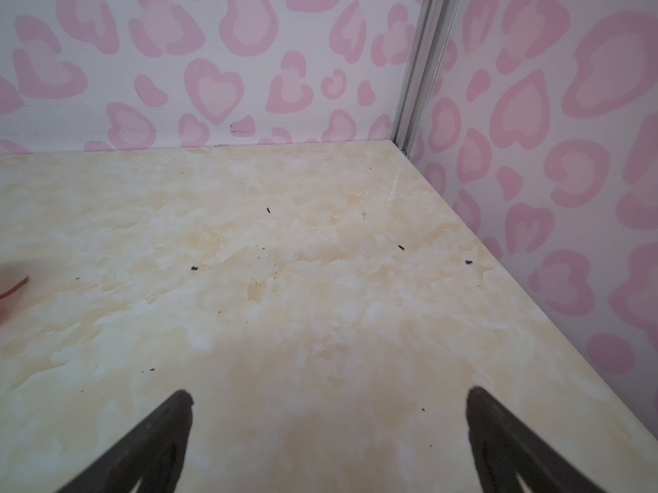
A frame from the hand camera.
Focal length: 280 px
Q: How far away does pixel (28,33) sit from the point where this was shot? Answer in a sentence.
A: Pixel (28,33) is at a depth of 290 millimetres.
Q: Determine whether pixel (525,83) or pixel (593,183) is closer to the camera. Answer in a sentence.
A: Of pixel (525,83) and pixel (593,183), the one in front from the camera's view is pixel (593,183).
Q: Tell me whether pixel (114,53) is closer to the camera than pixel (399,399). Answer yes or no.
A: No
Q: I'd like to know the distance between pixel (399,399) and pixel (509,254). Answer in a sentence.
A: Between pixel (399,399) and pixel (509,254), the distance is 253 millimetres.
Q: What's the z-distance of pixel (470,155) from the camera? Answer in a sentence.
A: From the viewpoint of this photo, pixel (470,155) is 380 millimetres away.
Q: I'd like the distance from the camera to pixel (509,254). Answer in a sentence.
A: Pixel (509,254) sits 343 millimetres from the camera.
